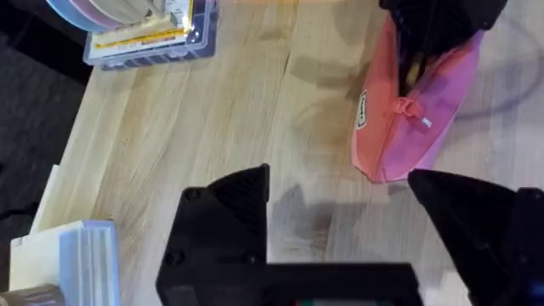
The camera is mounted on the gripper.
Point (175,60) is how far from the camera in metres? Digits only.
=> 0.446
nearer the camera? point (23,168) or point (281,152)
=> point (281,152)
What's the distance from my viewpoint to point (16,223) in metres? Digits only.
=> 1.623
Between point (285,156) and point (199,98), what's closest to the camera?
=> point (285,156)
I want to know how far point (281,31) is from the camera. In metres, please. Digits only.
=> 0.409
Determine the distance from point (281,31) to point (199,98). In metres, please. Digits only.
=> 0.142
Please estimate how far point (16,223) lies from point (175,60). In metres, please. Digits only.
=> 1.745
